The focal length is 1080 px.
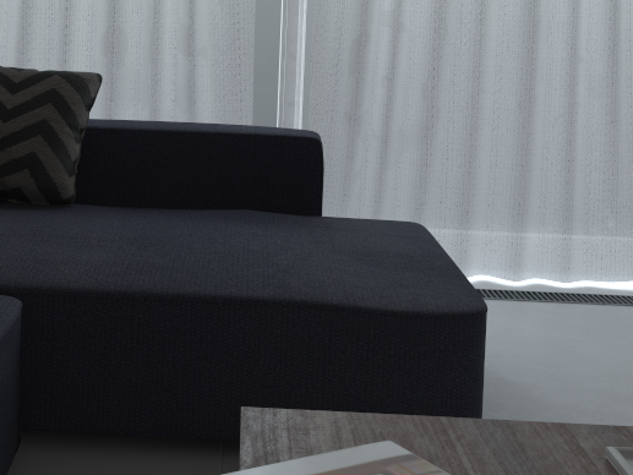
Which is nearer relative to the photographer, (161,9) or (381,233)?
(381,233)

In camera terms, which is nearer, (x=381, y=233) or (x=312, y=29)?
(x=381, y=233)

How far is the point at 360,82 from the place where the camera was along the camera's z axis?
131 inches

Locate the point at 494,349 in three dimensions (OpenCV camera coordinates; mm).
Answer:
(434, 268, 2819)

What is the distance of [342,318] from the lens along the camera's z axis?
201 centimetres

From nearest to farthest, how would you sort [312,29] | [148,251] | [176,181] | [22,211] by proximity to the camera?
[148,251], [22,211], [176,181], [312,29]

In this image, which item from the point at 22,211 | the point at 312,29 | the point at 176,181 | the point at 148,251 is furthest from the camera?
the point at 312,29

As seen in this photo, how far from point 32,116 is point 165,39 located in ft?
2.78

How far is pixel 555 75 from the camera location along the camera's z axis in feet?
11.2

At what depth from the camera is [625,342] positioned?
2.96 metres

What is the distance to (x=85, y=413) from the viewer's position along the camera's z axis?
79.4 inches

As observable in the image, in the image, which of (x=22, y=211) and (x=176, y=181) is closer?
(x=22, y=211)

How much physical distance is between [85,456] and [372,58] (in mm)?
1750

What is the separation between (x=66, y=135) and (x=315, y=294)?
907 mm

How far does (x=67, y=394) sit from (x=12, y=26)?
1700 millimetres

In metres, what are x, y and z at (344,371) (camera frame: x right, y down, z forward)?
(0.05, 0.24, 2.03)

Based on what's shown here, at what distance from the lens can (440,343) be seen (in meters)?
2.03

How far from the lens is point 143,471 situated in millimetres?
1975

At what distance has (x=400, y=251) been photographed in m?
2.41

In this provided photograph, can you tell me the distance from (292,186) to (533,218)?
3.27 ft

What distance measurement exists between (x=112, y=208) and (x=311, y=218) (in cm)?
48

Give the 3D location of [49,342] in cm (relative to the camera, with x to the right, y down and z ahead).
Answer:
(-48, 19, 199)

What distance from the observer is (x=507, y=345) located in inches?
112
